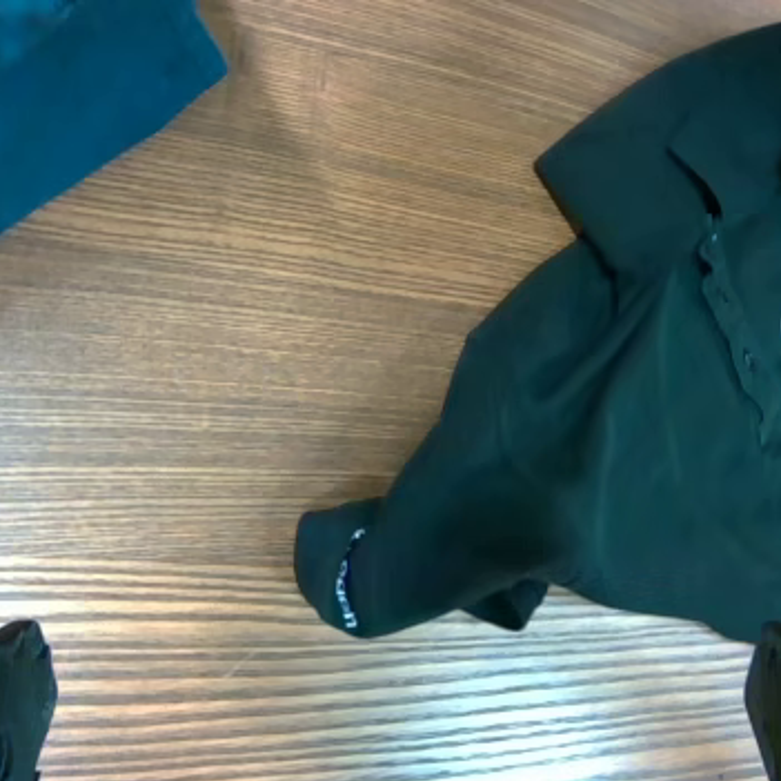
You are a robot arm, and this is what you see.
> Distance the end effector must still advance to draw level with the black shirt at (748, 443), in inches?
about 10.8 in
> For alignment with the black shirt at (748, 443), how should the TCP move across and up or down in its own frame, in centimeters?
right 18.8 cm, then down 12.3 cm
